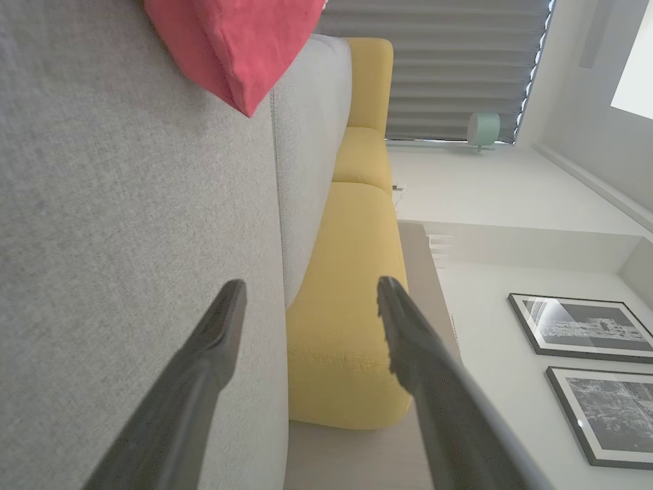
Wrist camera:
viewer distance to the point at column 372, row 111 - 2.750 meters.
depth of the point at column 383, row 199 - 1.589 meters.
more distant of the point at column 286, row 198 / the point at column 190, row 46 - The point at column 286, row 198.
camera range to the point at column 9, row 254 - 0.093 meters.
est. distance the point at column 52, row 222 to the point at column 383, row 199 - 1.539 meters.
the point at column 415, row 162 distance from the point at column 372, row 111 - 0.630 meters.
larger camera distance the point at column 415, row 162 or the point at column 52, row 222 - The point at column 415, row 162.
